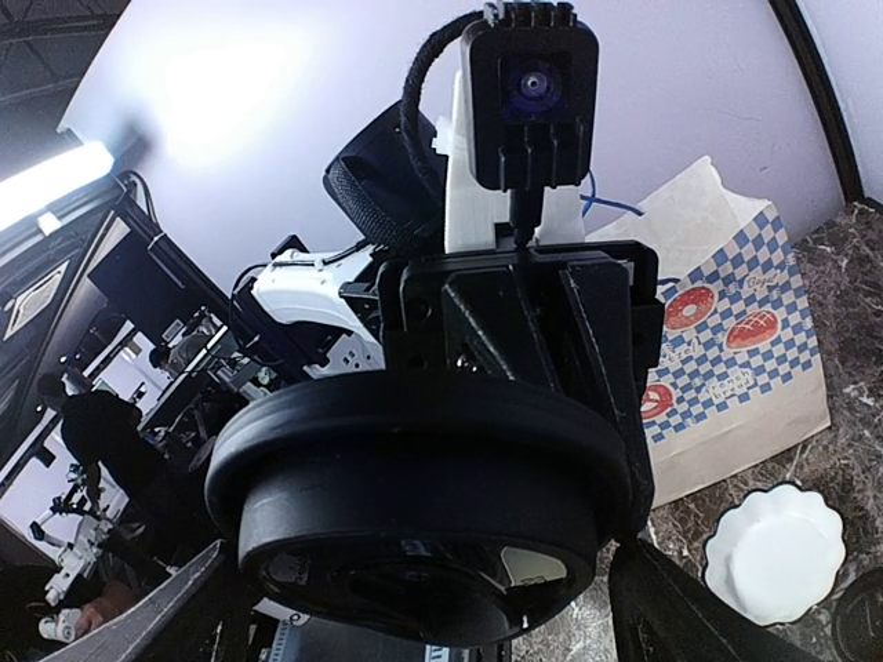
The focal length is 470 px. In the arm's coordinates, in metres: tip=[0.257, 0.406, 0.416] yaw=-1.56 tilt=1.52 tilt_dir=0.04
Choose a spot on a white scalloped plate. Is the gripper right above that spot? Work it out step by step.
White scalloped plate: at (777, 552)
Spot straight below the gripper: (430, 571)
Error right in the picture ≈ 0.108 m
Error up in the picture ≈ 0.130 m
Picture right, in the arm's axes = (cos(yaw), sin(yaw)) = (cos(-1.56), sin(-1.56)) = (0.011, -1.000)
Picture up, in the arm's axes = (-sin(yaw), cos(yaw)) = (1.000, 0.011)
Move = error right × picture right + error up × picture up = 0.108 × (0.011, -1.000) + 0.130 × (1.000, 0.011) = (0.131, -0.107) m
New position = tip + move = (0.257, 0.406) + (0.131, -0.107) = (0.388, 0.299) m
Distance to move = √(0.131² + (-0.107)²) = 0.169 m
Lined up (within 0.02 m)? 0.169 ≥ 0.02, so no
